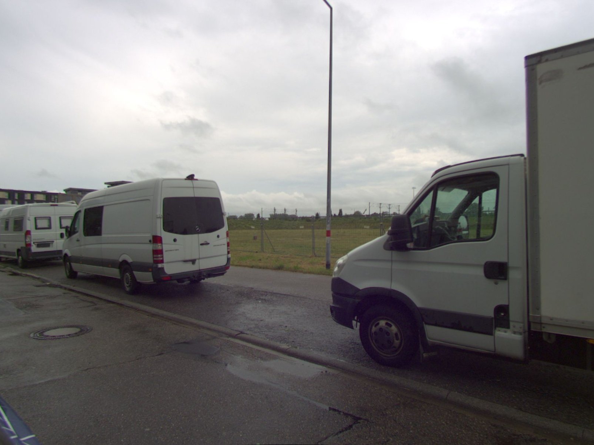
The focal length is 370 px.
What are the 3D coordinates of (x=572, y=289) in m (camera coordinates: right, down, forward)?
(2.13, 0.50, 2.90)

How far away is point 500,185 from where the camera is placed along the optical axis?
3.47m

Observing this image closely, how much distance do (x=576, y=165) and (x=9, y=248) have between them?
61.3 ft

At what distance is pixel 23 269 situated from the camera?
14.2 metres

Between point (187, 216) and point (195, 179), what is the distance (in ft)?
2.91

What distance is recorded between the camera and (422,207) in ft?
12.9

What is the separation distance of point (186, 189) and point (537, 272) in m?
6.80

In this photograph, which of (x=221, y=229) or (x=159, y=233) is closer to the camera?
(x=159, y=233)

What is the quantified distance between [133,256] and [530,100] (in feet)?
25.4

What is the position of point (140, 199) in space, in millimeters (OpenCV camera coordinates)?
(-3460, -500, 8104)

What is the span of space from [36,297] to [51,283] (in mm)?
2763

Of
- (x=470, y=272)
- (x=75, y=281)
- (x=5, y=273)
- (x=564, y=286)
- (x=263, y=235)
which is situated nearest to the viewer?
(x=564, y=286)

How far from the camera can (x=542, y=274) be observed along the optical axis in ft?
9.98

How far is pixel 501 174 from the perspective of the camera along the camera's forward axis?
3.42 m

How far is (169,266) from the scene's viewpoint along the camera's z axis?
774 cm

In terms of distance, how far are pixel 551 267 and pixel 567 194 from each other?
0.58m

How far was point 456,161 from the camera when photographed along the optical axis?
12.0 feet

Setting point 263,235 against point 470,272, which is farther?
point 263,235

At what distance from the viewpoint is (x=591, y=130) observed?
2836 mm

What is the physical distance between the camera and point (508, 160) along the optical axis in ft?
11.1

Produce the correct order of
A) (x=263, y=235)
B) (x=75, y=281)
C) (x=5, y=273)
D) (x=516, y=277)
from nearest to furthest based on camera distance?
(x=516, y=277) → (x=75, y=281) → (x=5, y=273) → (x=263, y=235)

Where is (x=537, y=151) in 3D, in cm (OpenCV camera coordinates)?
(236, -68, 369)

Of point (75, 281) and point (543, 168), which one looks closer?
point (543, 168)
